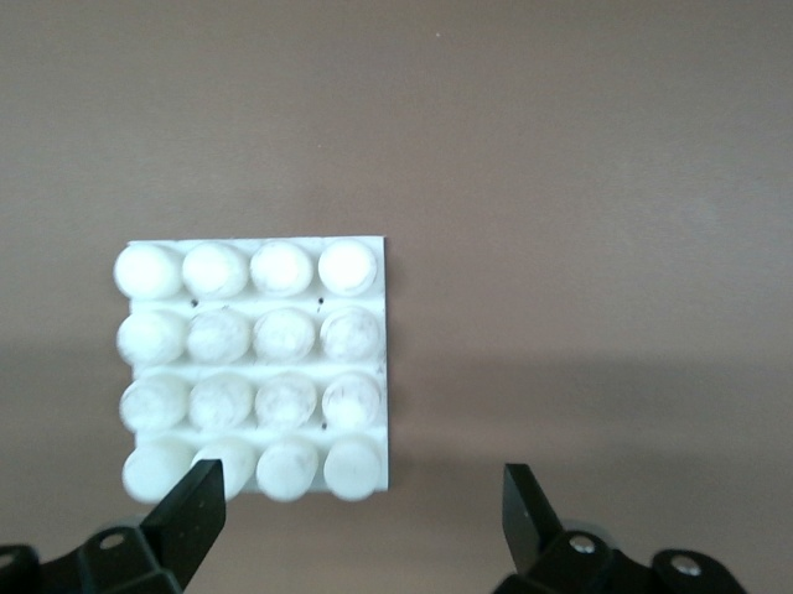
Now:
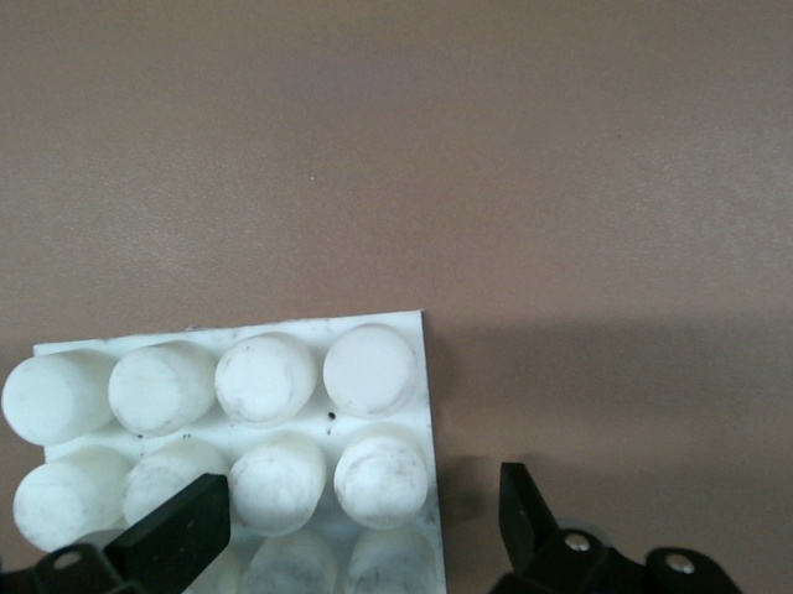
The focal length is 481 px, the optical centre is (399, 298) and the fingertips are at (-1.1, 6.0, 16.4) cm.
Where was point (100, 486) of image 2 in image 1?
[173, 329]
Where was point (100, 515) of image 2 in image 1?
[173, 347]
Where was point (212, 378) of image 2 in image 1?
[248, 265]
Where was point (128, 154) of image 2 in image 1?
[198, 120]
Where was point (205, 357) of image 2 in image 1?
[242, 255]
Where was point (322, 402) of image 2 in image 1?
[316, 290]
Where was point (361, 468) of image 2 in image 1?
[337, 324]
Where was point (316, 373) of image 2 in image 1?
[313, 268]
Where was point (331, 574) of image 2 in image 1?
[313, 396]
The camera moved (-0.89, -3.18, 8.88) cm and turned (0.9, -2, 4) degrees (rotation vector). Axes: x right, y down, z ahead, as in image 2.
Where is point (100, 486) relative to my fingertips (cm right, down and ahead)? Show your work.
Same point in image 1: (173, 329)
Lens distortion: small
Corrected for the turn = (173, 329) rotated by (-0.9, 2, -4) degrees = (196, 351)
Shift in y = 351 − 486 = -135 px
Pixels from centre = 351 − 298 = 53 px
Depth = (focal length × move down − pixels from centre × move ahead) ÷ shift = (481 × (-3.18) − 53 × 8.88) ÷ (-135) = (-1529.58 − 470.64) ÷ (-135) = -2000.22 ÷ (-135) = 14.8 cm
Right of the camera ≈ -9.3 cm
Down from the camera ≈ 5.9 cm
Offset = (right, down, depth) − fingertips = (-9.3, 5.9, 14.8) − (-1.1, 6.0, 16.4) = (-8.2, -0.1, -1.6) cm
Between the fingers? no
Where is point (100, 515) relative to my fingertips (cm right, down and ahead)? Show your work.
Same point in image 1: (173, 347)
Lens distortion: small
Corrected for the turn = (173, 347) rotated by (-0.9, 2, -4) degrees = (197, 369)
Shift in y = 369 − 515 = -146 px
Pixels from centre = 369 − 298 = 71 px
Depth = (focal length × move down − pixels from centre × move ahead) ÷ shift = (481 × (-3.18) − 71 × 8.88) ÷ (-146) = (-1529.58 − 630.48) ÷ (-146) = -2160.06 ÷ (-146) = 14.8 cm
Right of the camera ≈ -9.3 cm
Down from the camera ≈ 6.8 cm
Offset = (right, down, depth) − fingertips = (-9.3, 6.8, 14.8) − (-1.1, 6.0, 16.4) = (-8.2, 0.8, -1.6) cm
Between the fingers? no
